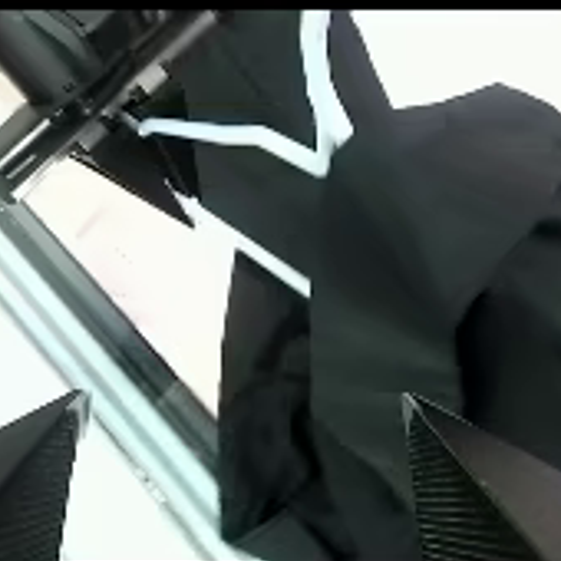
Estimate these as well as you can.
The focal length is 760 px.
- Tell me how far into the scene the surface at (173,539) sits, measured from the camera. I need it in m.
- It's about 0.540 metres away.
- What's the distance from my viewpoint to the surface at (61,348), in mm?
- Looks like 588 millimetres.
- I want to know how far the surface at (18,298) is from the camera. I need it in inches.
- Looks like 23.8 inches.
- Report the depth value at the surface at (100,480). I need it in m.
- Approximately 0.556 metres.
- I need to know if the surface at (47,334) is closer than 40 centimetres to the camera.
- no
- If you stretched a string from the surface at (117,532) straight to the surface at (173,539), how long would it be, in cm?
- I'd say 4.3 centimetres.
